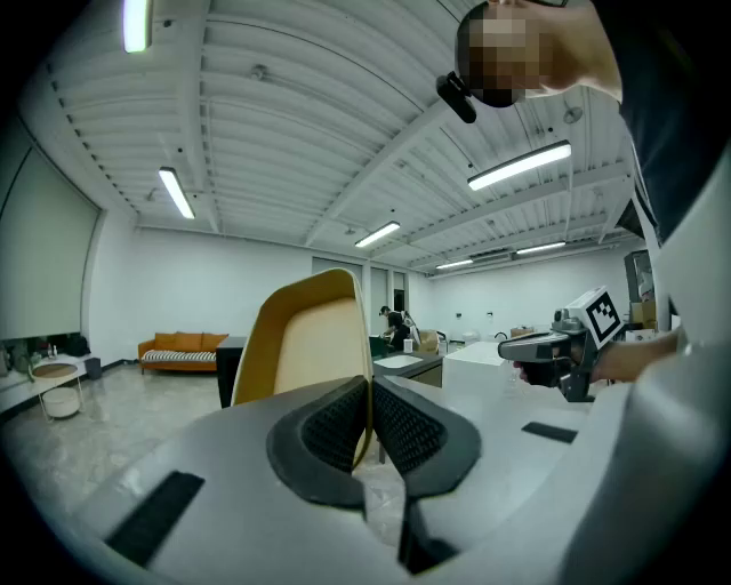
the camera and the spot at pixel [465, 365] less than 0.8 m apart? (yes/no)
no
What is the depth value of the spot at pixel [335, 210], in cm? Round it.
250 cm
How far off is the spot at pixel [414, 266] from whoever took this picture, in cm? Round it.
515 cm
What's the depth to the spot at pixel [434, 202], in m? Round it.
2.55 m
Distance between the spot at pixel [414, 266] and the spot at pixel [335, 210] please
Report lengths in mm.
3312 mm
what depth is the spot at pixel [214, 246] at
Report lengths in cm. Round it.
276 cm
